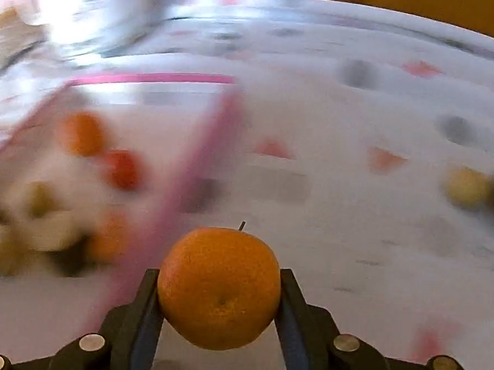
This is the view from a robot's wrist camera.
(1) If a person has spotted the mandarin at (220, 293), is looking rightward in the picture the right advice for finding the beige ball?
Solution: yes
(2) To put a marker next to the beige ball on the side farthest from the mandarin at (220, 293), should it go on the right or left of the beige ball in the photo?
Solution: right
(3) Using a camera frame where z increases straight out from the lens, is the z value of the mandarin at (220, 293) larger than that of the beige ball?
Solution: no
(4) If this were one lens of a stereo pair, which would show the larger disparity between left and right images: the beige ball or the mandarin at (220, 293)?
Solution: the mandarin
